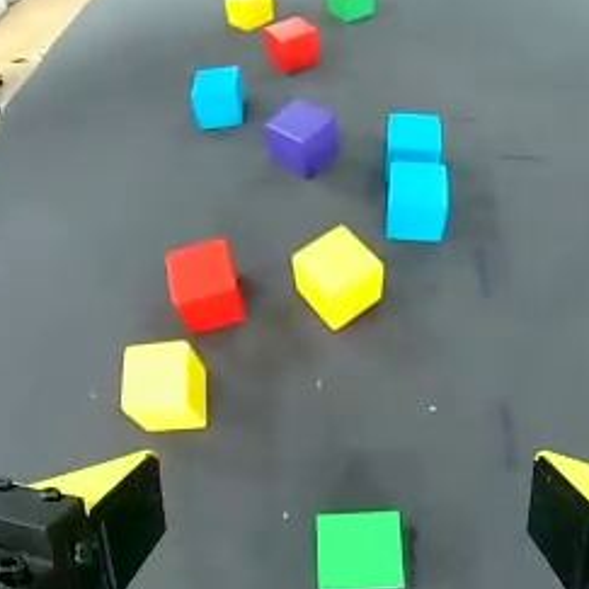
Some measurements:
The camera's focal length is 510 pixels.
farther from camera: the green cube at pixel x=362, y=558 or the purple cube at pixel x=304, y=134? Return JSON.
=> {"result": "purple cube"}
With the gripper opened to 3 centimetres, will the purple cube at pixel x=304, y=134 fit between the fingers? Return JSON.
=> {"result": false}
